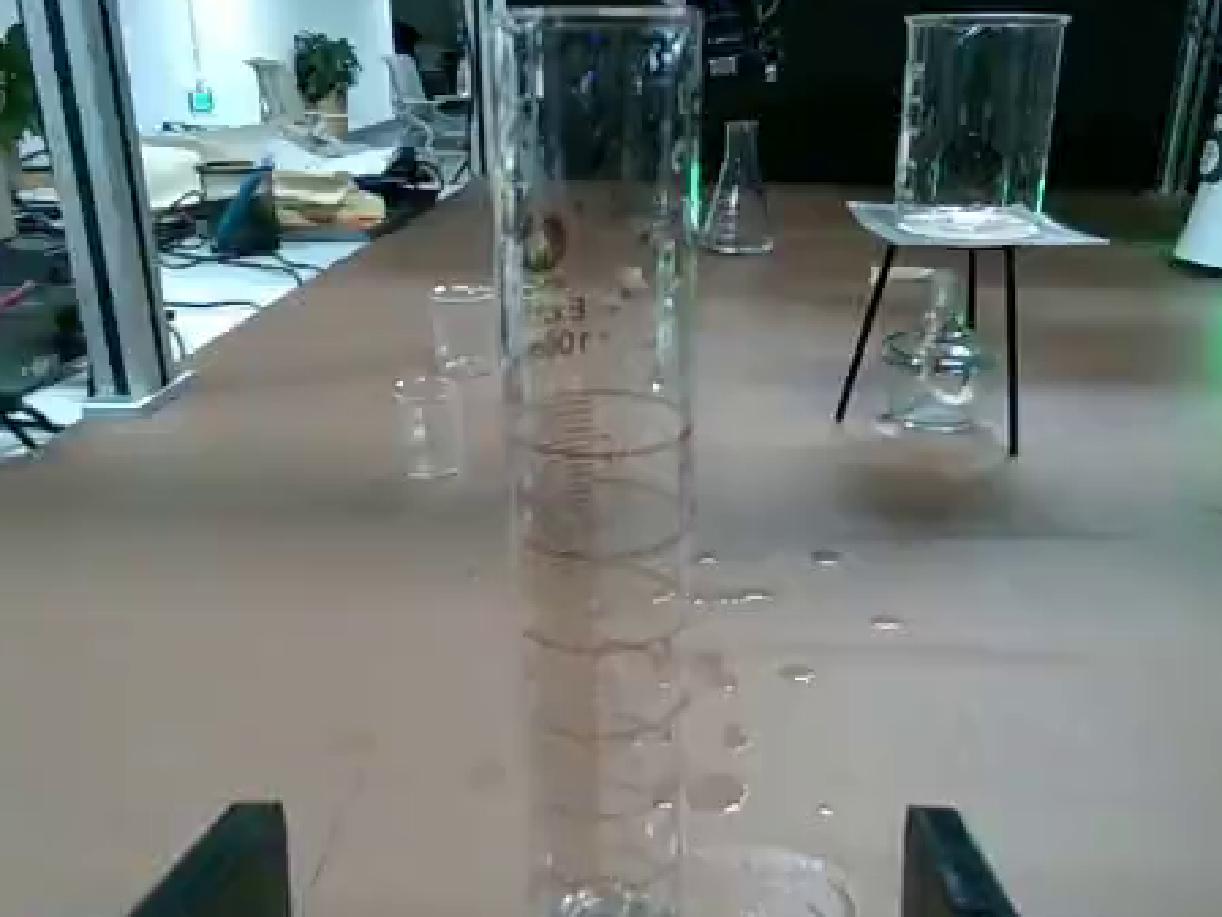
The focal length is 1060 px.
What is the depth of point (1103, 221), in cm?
142.4
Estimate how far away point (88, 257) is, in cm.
66.1
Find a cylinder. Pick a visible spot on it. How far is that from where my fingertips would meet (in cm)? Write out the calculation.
Where the fingertips would meet: at (602, 820), depth ≈ 15.6 cm
Cylinder: at (594, 175), depth ≈ 14.9 cm
Ahead = object depth - fingertip depth = 14.9 - 15.6 = -0.7 cm
Right of the fingertips ≈ -0.1 cm
Down from the fingertips ≈ -9.3 cm
Total distance = sqrt(ahead^2 + right^2 + down^2) = sqrt((-0.7)^2 + (-0.1)^2 + (-9.3)^2) = 9.3 cm
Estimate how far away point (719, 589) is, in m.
0.49
